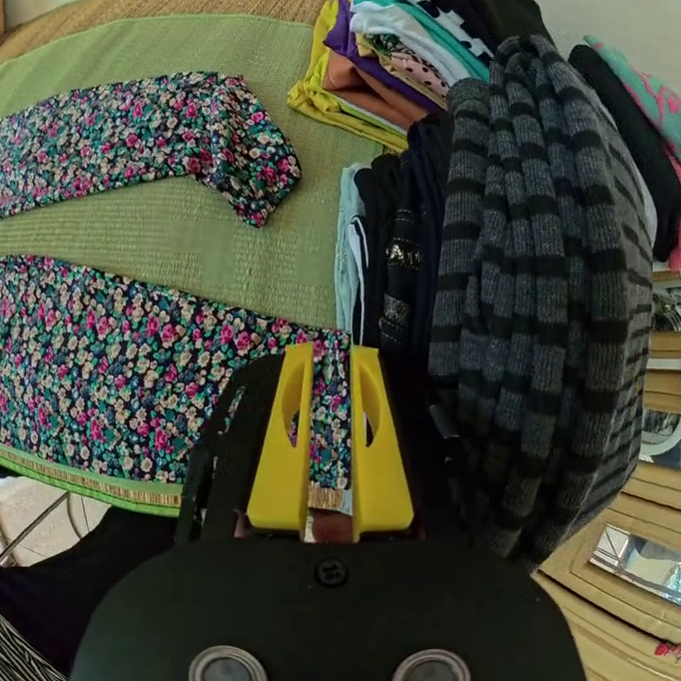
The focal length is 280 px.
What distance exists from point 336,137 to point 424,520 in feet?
1.261

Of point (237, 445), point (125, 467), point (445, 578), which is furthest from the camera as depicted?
point (125, 467)

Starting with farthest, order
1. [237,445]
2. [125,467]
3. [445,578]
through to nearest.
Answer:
[125,467] > [237,445] > [445,578]

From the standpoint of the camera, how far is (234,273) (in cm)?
27.1

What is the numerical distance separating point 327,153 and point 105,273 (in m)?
0.282

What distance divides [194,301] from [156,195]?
0.431 ft

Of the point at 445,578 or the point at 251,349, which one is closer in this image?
the point at 445,578

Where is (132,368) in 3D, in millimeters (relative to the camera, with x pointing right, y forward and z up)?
(-210, 236, -26)

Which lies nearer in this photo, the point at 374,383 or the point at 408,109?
the point at 374,383

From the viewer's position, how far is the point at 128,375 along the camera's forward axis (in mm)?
235

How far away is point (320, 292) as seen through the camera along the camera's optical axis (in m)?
0.296

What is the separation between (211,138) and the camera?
24.2cm

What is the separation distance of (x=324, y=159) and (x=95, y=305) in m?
0.302

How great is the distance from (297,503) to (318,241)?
10.91 inches

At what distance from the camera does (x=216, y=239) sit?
0.265m

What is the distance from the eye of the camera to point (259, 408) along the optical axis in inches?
3.30

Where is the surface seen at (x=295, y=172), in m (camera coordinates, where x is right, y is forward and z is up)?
(-0.049, 0.278, 0.186)

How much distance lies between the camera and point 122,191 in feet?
0.759

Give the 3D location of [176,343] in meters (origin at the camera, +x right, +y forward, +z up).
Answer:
(-0.164, 0.252, -0.002)

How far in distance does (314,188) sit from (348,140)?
0.091m

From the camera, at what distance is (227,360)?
0.269m

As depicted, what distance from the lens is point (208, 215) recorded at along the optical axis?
0.261m

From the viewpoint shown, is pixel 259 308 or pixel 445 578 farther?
pixel 259 308
